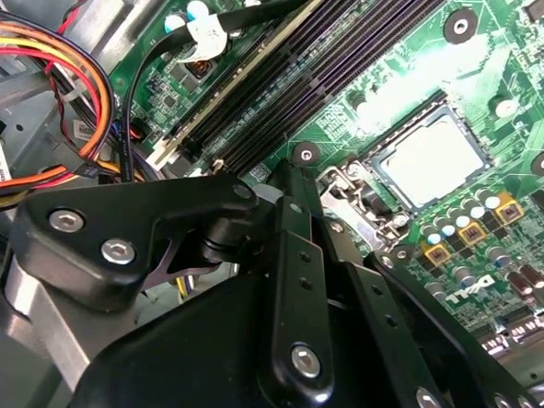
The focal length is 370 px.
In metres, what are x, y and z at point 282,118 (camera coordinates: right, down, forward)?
(0.004, -0.036, 0.153)

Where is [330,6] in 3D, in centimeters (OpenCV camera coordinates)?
(2.1, -7.0, 13.0)

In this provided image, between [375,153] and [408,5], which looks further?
[375,153]

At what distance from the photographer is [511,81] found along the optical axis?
146 mm

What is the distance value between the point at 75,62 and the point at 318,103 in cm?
8.9

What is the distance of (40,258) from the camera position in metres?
0.067

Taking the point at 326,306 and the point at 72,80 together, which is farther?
the point at 72,80

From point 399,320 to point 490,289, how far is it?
148 millimetres

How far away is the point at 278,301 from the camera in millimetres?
74

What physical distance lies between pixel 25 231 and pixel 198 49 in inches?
3.51

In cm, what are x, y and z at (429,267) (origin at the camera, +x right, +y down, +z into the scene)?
(8.4, 3.4, 19.5)

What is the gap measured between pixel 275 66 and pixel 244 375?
11.3 centimetres

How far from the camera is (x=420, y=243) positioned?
18.7cm

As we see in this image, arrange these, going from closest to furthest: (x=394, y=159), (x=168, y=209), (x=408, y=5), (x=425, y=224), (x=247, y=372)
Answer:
(x=247, y=372), (x=168, y=209), (x=408, y=5), (x=394, y=159), (x=425, y=224)

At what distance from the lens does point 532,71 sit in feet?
0.474

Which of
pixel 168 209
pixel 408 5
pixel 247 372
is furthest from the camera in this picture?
pixel 408 5

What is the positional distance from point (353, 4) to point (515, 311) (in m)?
0.190

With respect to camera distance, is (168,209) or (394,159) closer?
(168,209)

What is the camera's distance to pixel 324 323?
0.074m

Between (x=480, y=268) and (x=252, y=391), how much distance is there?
17.7 centimetres

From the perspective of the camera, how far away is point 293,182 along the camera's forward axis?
140mm

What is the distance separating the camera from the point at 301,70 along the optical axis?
142 mm

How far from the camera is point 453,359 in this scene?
93mm
